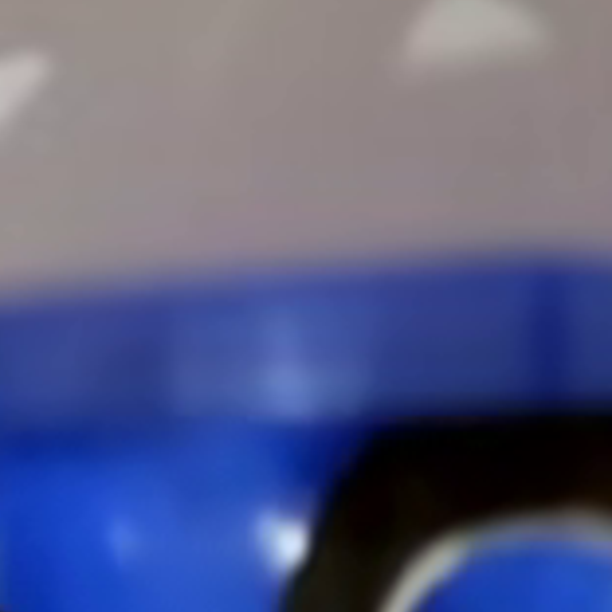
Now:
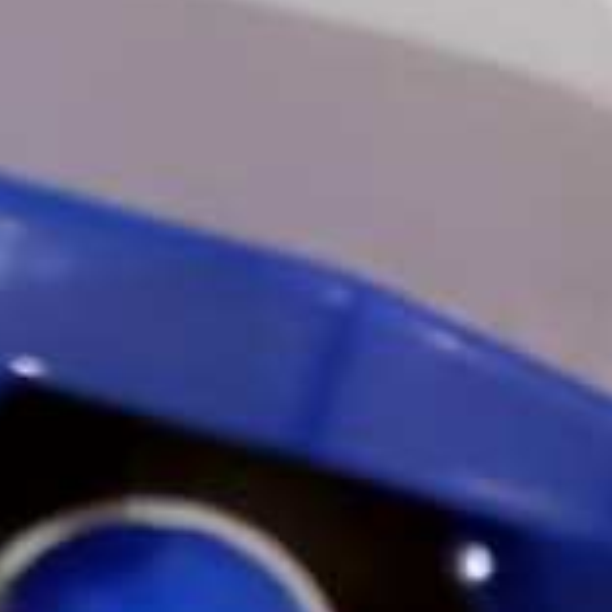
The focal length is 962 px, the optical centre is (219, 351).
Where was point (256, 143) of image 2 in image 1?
[396, 135]
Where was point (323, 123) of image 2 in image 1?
[444, 97]
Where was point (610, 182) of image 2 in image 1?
out of view
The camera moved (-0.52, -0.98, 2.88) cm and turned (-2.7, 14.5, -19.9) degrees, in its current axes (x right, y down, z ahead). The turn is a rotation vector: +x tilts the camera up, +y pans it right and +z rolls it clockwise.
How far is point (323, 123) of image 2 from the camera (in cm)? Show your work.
Same point in image 1: (444, 97)
Lens distortion: small
Corrected for the turn = (444, 97) rotated by (2.7, -14.5, 19.9) degrees = (281, 108)
Shift in x = 281 - 323 = -42 px
Pixels from centre = 281 - 219 = 62 px
Depth = (focal length * move right - pixels from centre * move ahead) / shift = (962 * (-0.52) - 62 * 2.88) / (-42) = (-500.24 - 178.56) / (-42) = -678.8 / (-42) = 16.2 cm
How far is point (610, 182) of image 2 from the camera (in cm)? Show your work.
Same point in image 1: out of view, so can't triangulate
Estimated depth: about 15.5 cm
